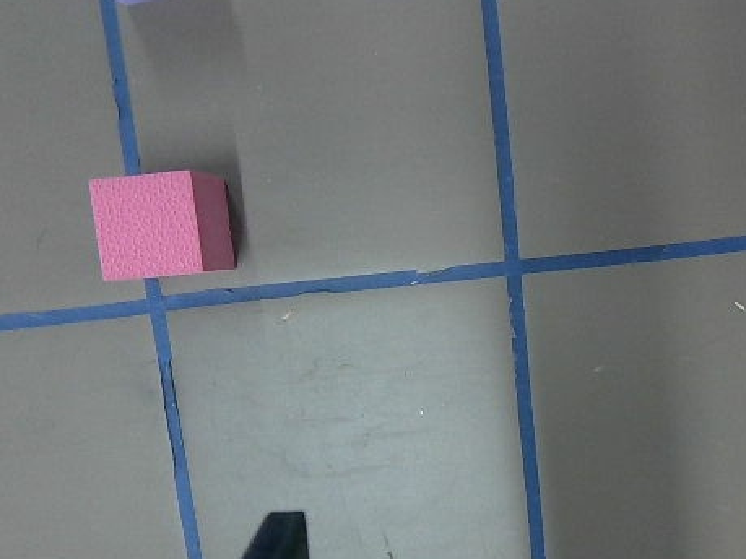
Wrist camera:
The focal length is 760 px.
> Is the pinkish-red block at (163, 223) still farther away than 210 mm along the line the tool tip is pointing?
yes
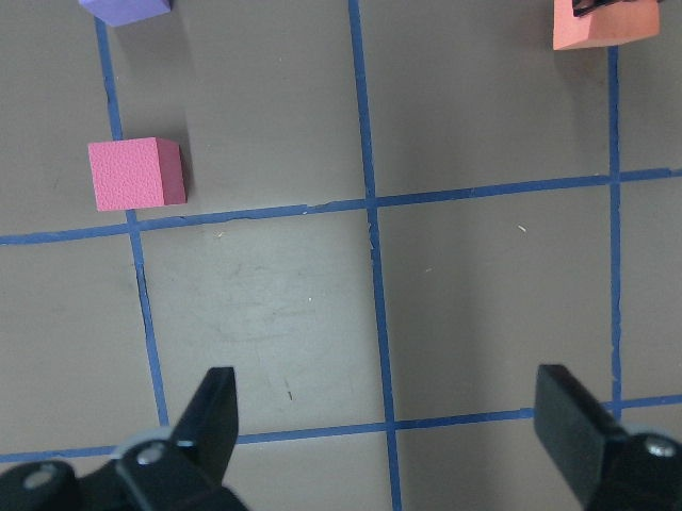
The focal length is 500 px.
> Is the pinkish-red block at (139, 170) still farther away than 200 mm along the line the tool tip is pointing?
yes
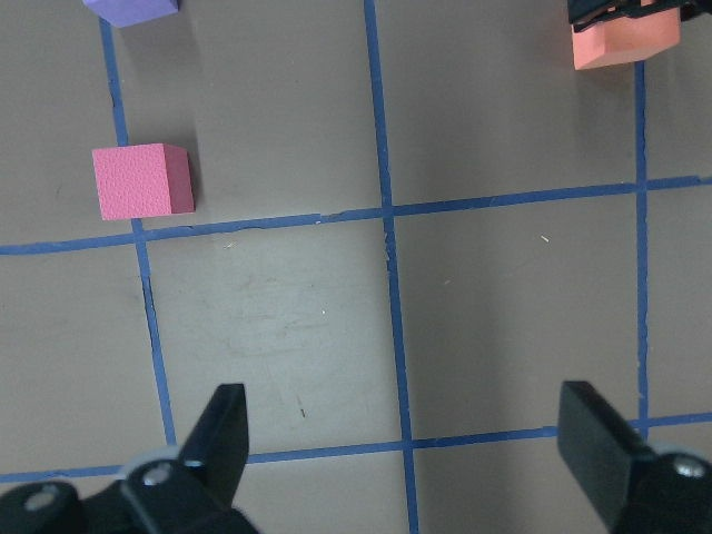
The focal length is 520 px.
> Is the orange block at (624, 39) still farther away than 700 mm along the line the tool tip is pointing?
no
